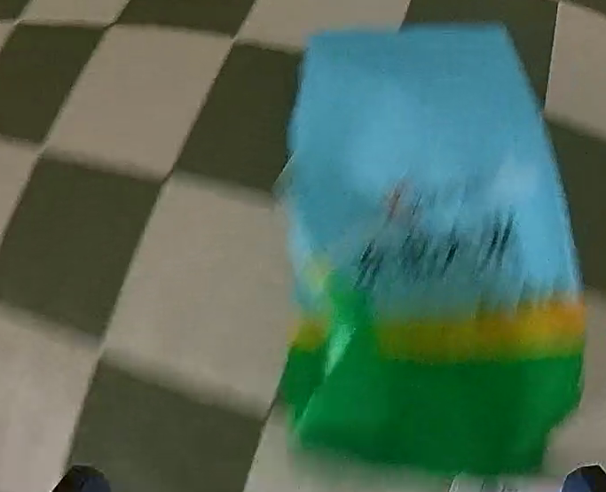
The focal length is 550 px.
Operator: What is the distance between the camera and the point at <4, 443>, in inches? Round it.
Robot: Around 8 inches
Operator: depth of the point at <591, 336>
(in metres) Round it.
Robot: Around 0.20 metres
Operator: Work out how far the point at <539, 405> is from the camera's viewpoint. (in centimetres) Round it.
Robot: Around 16 centimetres
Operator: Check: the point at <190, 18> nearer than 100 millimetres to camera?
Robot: No
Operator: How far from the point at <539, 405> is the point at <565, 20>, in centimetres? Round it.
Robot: Around 21 centimetres
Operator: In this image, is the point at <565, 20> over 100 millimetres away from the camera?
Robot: Yes
